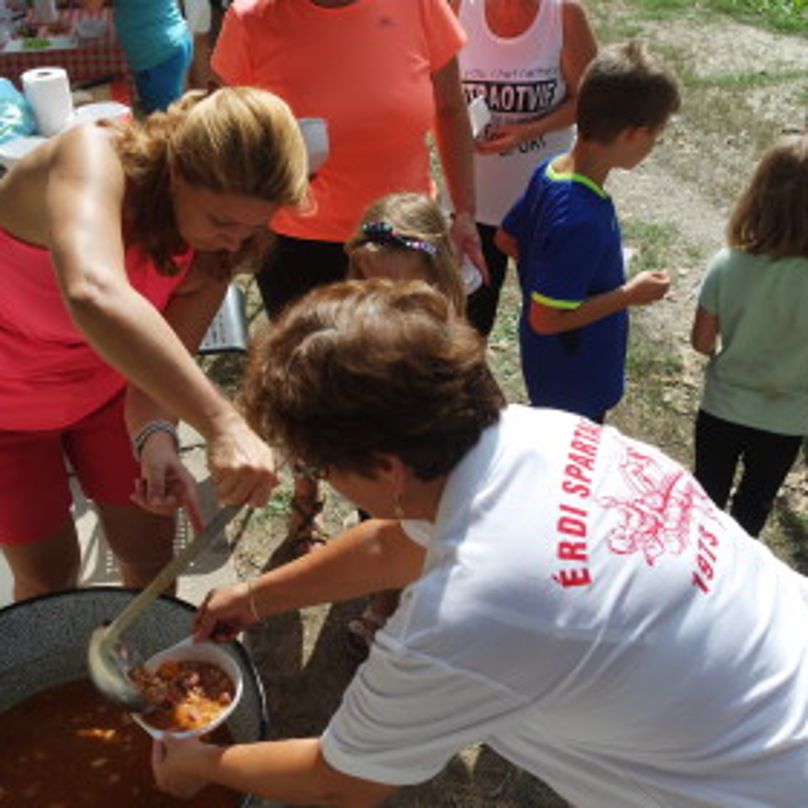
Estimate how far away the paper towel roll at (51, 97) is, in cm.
387.9
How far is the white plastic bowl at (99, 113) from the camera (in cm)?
400.4
